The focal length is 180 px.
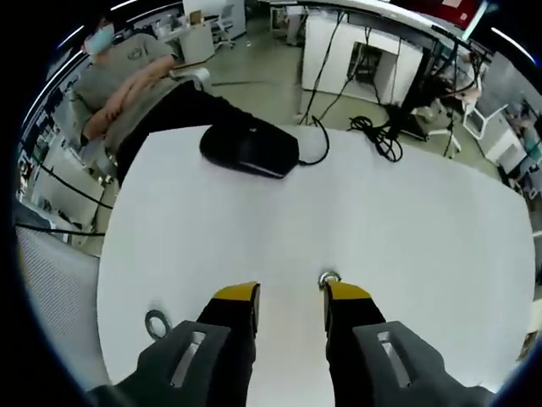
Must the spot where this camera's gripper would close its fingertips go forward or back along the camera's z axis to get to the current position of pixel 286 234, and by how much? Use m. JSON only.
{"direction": "forward", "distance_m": 0.027}

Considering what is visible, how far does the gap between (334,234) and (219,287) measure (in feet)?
0.363

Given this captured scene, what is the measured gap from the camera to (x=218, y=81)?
1715mm

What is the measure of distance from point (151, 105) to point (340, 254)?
73.8cm

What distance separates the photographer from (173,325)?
11.5 cm

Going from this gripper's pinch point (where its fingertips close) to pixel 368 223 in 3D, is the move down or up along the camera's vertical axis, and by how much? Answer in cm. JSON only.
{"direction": "up", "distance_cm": 3.7}

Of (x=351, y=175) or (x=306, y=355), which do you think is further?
(x=351, y=175)

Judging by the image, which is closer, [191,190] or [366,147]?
[191,190]

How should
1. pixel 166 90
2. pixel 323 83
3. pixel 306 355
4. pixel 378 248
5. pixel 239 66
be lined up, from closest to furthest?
pixel 306 355 → pixel 378 248 → pixel 166 90 → pixel 323 83 → pixel 239 66

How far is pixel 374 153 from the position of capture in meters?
0.196

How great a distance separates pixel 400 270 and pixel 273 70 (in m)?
2.417

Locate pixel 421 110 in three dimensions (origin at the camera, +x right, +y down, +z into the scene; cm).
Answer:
(139.8, -95.5, 123.3)

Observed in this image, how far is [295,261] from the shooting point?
0.145 metres

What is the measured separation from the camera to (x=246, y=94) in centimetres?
154.4

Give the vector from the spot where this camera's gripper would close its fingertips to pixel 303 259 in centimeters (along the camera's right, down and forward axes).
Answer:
(0.5, -0.9, 1.8)

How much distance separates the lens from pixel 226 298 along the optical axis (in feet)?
0.280

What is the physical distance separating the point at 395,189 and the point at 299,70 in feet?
7.635

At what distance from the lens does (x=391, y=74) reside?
1125mm

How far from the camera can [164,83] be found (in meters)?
0.478

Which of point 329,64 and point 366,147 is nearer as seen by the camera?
point 366,147

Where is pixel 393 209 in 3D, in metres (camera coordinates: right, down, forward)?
(0.116, 0.006, 0.165)

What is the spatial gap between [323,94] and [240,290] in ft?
6.233

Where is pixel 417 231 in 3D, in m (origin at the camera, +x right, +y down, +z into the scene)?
(0.146, 0.030, 0.154)

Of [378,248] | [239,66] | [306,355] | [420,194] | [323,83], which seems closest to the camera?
[306,355]

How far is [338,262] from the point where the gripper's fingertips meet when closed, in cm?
4.0

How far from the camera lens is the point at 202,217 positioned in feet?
0.529

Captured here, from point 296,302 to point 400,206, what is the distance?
14.4 centimetres
